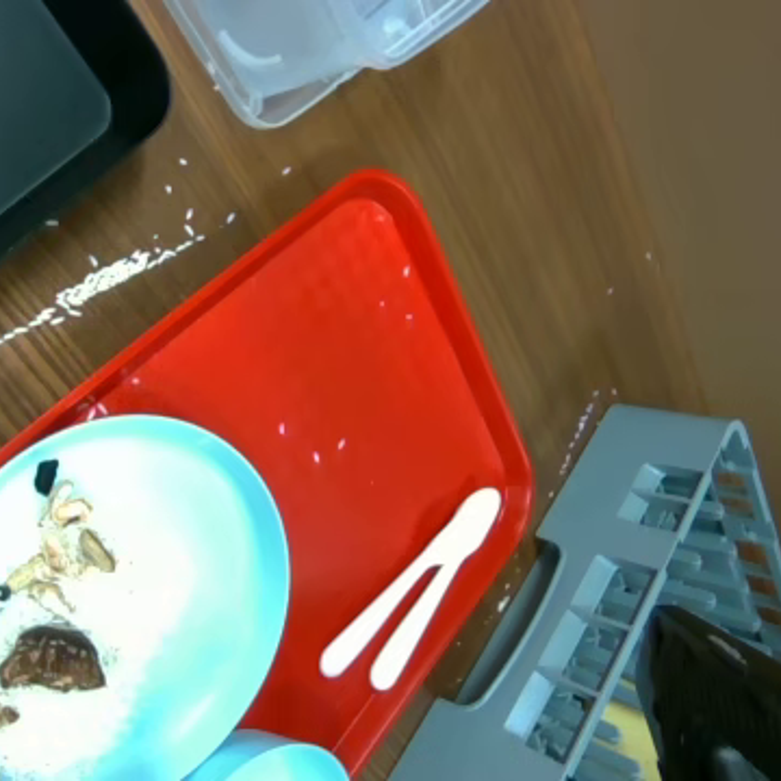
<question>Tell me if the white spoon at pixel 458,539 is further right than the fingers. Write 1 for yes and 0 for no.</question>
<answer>1</answer>
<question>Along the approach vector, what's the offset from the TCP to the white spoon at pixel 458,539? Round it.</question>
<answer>Approximately 13 inches.</answer>
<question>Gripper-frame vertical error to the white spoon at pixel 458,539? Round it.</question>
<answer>Move 9 inches down.</answer>
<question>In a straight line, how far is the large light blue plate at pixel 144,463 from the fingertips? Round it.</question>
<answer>10 inches in a straight line.</answer>
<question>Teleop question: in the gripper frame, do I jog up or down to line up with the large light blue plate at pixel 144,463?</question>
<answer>You'd move down.</answer>
